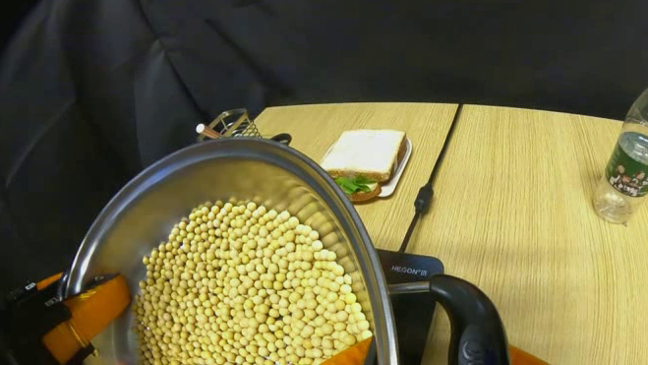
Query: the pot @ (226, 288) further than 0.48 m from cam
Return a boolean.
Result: False
